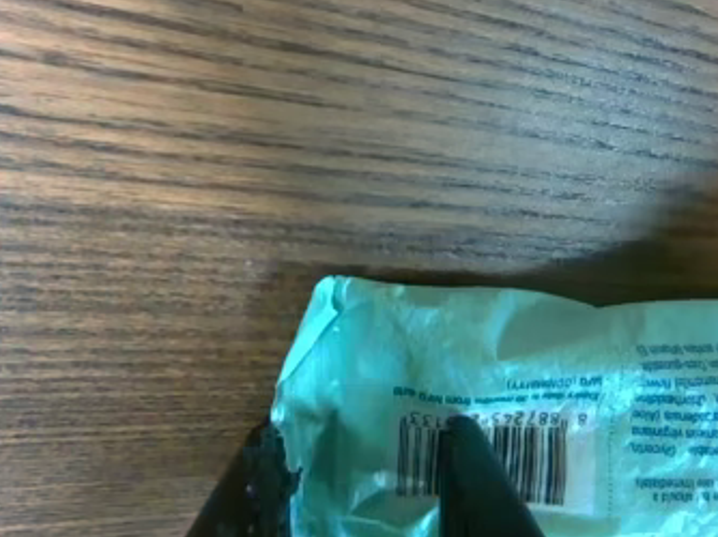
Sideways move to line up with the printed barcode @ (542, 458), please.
Right: 2.3 cm

